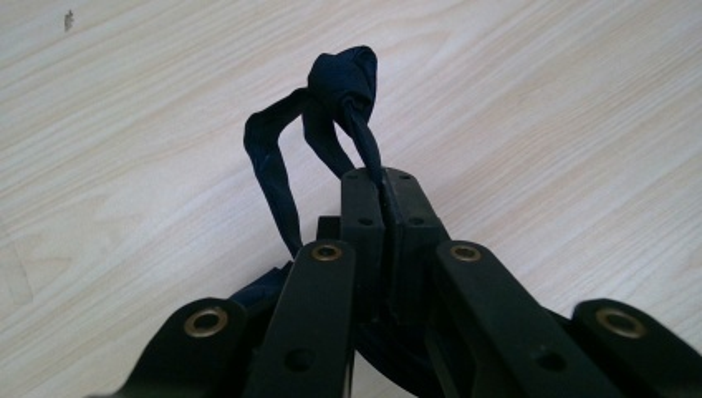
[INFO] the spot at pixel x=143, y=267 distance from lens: 17.7 centimeters
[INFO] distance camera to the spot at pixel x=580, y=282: 16.7 centimeters
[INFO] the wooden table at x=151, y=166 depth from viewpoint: 19.2 centimeters
